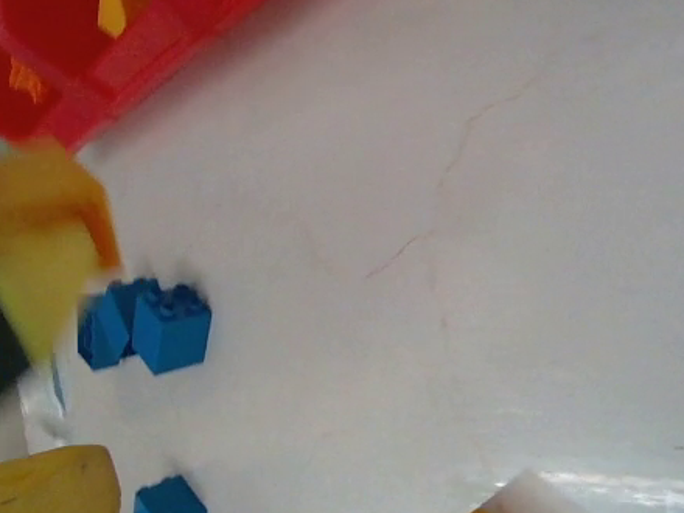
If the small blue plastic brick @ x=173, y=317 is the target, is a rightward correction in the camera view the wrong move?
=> yes
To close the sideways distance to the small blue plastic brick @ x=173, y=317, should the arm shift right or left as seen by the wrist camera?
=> left
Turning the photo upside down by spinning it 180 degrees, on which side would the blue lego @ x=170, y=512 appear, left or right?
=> right
